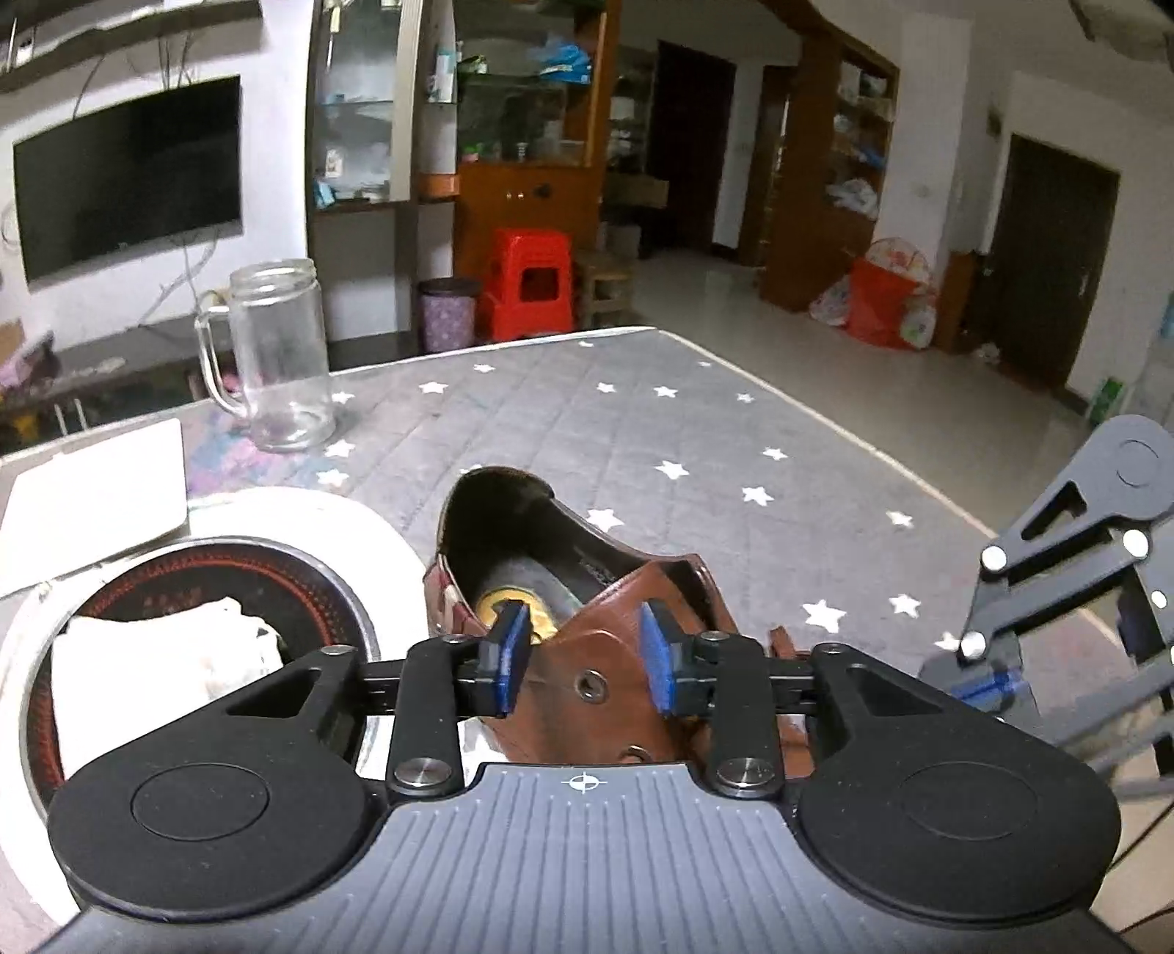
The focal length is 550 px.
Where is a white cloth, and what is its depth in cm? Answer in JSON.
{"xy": [185, 657], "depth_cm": 19.5}
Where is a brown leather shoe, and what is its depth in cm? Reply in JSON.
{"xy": [507, 541], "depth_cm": 25.3}
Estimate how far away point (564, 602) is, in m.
0.25
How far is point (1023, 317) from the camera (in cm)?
302.2
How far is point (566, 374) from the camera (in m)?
0.54
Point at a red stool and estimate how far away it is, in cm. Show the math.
Position in the image: (527, 289)
Edge pixels: (486, 285), (572, 283)
Span in pixels = sqrt((572 - 486)^2 + (285 - 283)^2) = 86 px
Physical span: about 35.5 cm
Depth = focal length * physical span / span in pixels = 550 * 35.5 / 86 = 227.0 cm
